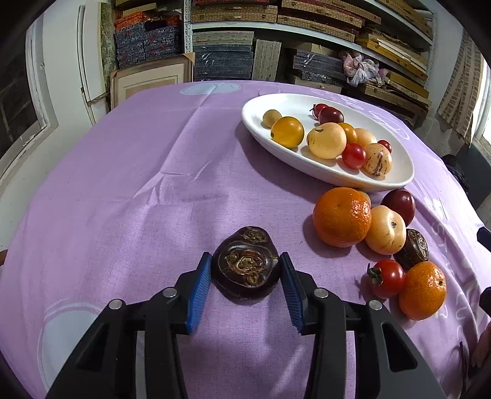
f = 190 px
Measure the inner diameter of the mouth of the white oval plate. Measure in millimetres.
248
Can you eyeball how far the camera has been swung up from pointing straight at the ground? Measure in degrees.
43
